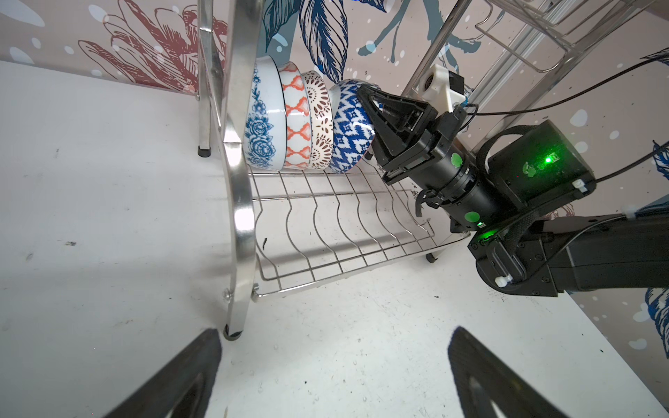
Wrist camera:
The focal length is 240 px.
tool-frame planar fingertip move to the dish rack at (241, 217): 49 millimetres left / 23 millimetres up
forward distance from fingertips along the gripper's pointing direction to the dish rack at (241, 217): 53 millimetres
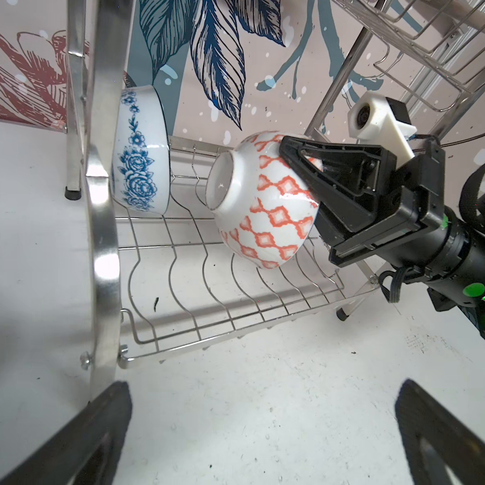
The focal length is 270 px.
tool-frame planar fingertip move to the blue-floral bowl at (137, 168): 101 millimetres left / 33 millimetres up
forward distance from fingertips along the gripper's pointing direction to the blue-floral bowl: 167 millimetres
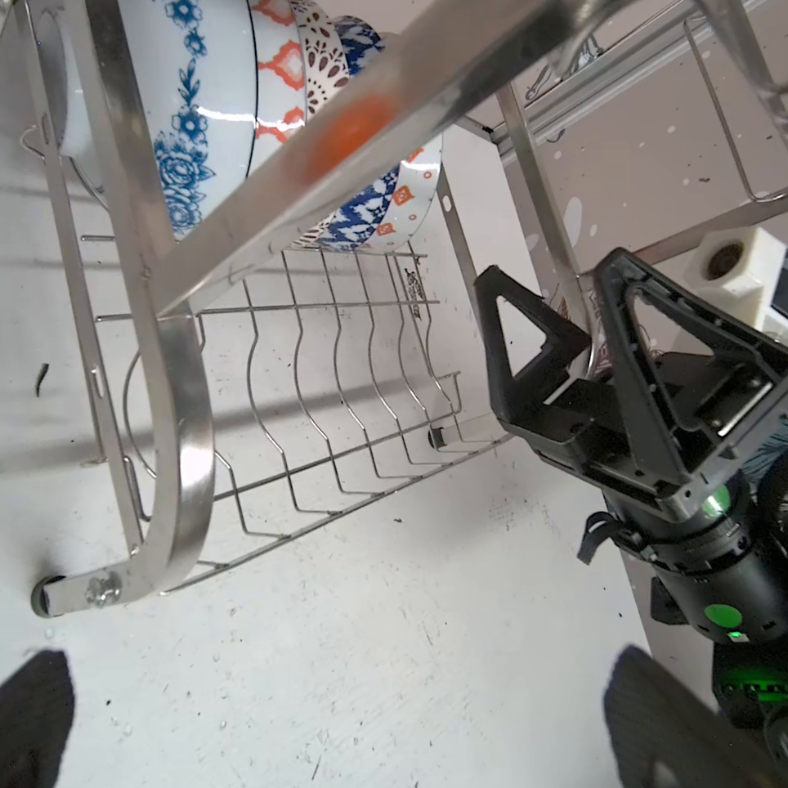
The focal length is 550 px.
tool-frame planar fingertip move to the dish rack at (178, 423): 40 millimetres left / 8 millimetres up
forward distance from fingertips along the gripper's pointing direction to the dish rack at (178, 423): 61 millimetres
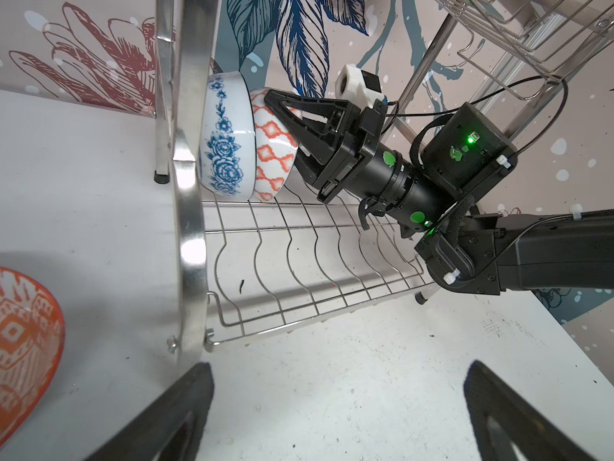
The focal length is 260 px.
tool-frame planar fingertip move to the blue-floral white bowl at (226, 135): 88 millimetres left / 53 millimetres up
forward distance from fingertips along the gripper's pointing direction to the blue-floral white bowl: 162 millimetres
